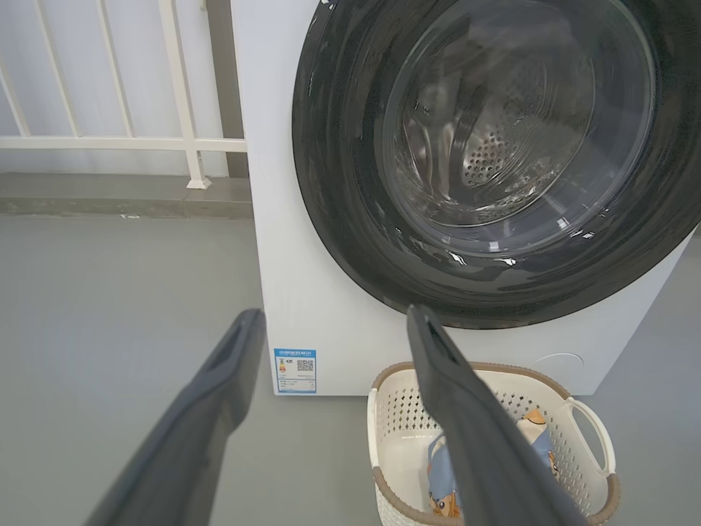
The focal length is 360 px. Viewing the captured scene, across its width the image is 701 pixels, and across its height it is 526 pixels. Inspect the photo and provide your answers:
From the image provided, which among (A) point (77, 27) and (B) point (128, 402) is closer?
(B) point (128, 402)

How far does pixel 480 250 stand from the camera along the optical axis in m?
0.482

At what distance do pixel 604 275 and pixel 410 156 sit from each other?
0.283 m

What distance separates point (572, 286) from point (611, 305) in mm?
136

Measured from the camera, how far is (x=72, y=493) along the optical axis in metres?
0.482

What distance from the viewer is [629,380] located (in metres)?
0.703

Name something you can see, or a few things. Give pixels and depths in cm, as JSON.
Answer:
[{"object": "white railing", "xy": [61, 143], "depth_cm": 109.3}]

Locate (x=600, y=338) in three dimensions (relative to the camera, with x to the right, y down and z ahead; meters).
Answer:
(0.397, 0.121, 0.569)

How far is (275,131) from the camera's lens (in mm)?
378

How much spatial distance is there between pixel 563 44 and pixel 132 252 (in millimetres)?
1065

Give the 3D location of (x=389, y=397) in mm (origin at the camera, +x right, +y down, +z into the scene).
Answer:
(58, 202, 542)

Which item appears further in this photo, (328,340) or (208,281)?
(208,281)

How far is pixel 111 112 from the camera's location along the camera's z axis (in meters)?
1.080

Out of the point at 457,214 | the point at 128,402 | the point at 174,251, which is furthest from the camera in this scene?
the point at 174,251

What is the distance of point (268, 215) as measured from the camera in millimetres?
432

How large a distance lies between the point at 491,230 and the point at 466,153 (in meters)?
0.111

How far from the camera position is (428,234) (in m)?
0.459

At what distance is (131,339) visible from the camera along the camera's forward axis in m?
0.728
